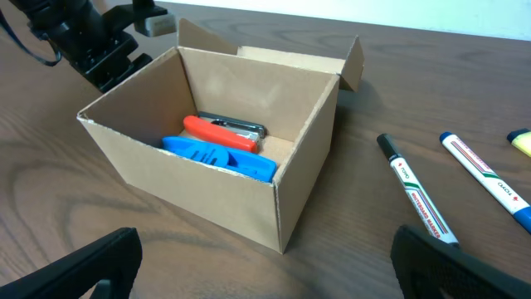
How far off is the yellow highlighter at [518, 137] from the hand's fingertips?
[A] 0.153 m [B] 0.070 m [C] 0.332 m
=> [C]
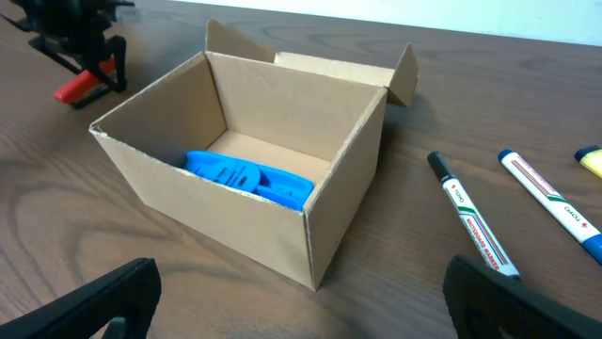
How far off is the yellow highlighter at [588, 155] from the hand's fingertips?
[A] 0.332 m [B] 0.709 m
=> [A]
